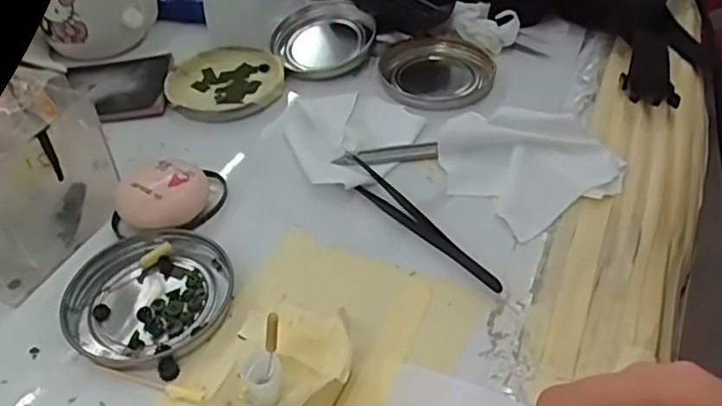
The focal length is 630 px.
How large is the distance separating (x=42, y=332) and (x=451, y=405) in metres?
0.193

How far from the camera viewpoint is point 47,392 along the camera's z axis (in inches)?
10.83

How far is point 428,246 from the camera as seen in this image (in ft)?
1.064

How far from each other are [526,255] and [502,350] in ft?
0.199

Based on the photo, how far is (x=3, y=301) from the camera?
0.314 metres

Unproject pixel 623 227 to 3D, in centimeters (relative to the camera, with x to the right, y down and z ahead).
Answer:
(13.3, 1.2, 31.9)

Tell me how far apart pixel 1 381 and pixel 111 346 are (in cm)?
4.9

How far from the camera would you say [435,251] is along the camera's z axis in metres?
0.322

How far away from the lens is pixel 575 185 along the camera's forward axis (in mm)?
341

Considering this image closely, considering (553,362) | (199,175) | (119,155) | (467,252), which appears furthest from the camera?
(119,155)

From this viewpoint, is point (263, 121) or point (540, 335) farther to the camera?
point (263, 121)

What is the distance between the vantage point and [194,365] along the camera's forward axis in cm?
28.1

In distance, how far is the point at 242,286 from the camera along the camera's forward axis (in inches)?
12.25

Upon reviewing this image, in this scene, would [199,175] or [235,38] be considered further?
[235,38]

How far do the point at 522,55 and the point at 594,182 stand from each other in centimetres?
15.3

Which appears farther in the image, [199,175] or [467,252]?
[199,175]

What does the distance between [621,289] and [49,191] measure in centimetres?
28.9

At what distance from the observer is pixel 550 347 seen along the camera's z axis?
0.909ft

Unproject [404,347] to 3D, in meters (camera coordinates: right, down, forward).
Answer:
(0.019, 0.065, 0.281)

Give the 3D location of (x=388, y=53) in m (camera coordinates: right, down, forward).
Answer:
(0.019, -0.107, 0.449)

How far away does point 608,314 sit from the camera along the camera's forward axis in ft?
0.950

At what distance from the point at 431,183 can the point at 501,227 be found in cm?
5.1

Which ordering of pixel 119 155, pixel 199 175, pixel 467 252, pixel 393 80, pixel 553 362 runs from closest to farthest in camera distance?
pixel 553 362, pixel 467 252, pixel 199 175, pixel 119 155, pixel 393 80
